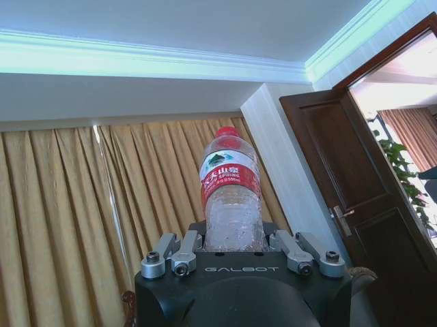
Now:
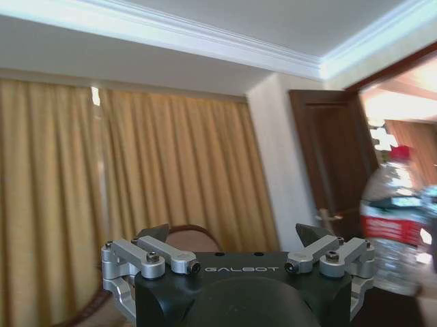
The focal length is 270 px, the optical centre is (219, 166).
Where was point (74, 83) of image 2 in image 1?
[75, 125]
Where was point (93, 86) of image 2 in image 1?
[93, 125]
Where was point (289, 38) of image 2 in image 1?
[272, 49]
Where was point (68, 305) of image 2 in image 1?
out of view
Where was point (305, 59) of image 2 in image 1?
[290, 66]
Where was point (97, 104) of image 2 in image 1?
[99, 141]
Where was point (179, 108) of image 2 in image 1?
[177, 132]
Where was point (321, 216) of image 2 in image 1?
[334, 214]
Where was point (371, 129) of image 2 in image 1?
[369, 122]
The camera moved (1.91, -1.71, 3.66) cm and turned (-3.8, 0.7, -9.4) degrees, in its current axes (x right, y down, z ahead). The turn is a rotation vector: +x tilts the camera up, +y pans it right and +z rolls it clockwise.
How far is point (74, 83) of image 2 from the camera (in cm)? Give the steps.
Match in image 1: (75, 125)
Lens distortion: small
Corrected for the turn = (75, 125) rotated by (3.8, -0.7, 9.4) degrees = (79, 82)
Shift in x = 79 - 74 = 5 px, too small to triangulate
Depth by eye: about 217.7 cm
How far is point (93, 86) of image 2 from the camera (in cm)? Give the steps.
Match in image 1: (93, 125)
Lens distortion: small
Corrected for the turn = (93, 125) rotated by (3.8, -0.7, 9.4) degrees = (97, 85)
Shift in x = 97 - 93 = 4 px, too small to triangulate
Depth by eye: about 227.9 cm
